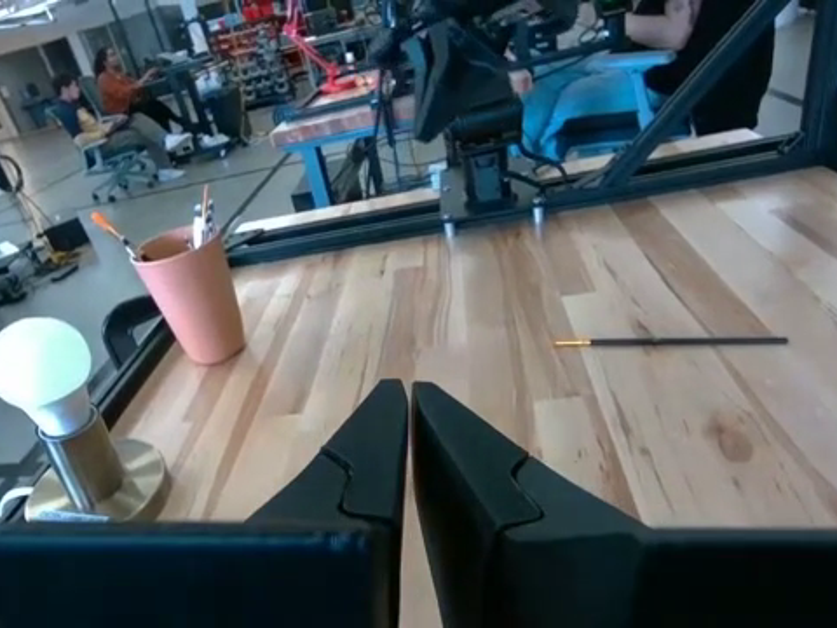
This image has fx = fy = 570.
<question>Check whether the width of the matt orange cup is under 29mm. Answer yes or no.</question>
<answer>no</answer>
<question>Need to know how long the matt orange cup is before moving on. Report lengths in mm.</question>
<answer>approx. 136mm</answer>
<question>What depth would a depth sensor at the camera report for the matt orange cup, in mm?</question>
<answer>approx. 509mm</answer>
